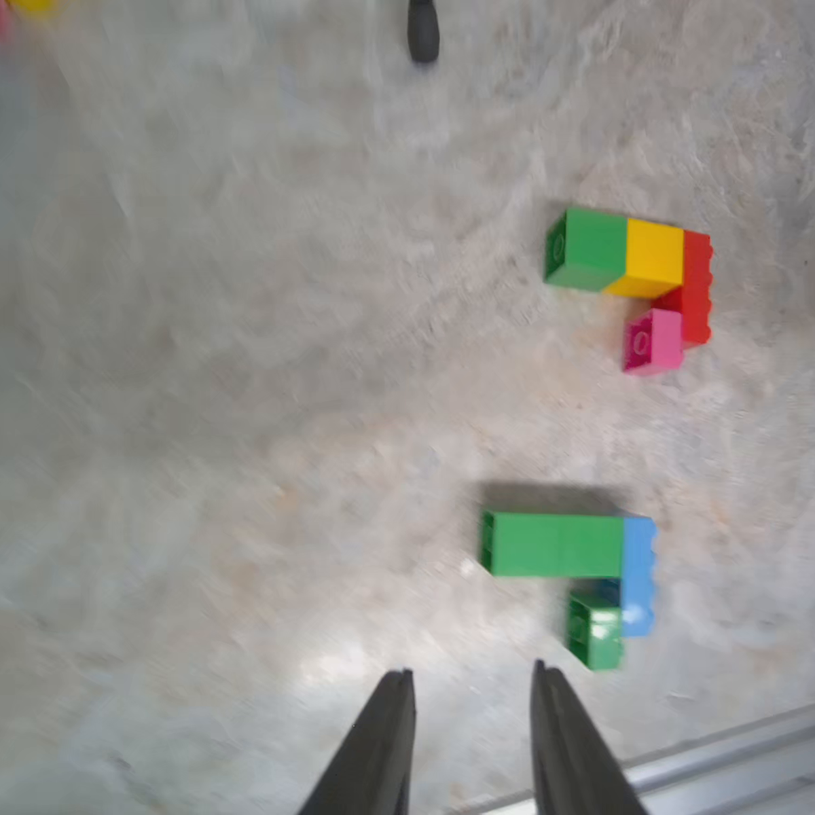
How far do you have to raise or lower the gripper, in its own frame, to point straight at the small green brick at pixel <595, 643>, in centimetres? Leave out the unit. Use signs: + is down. 13.0
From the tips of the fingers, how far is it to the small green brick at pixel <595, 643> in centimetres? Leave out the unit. 18.7
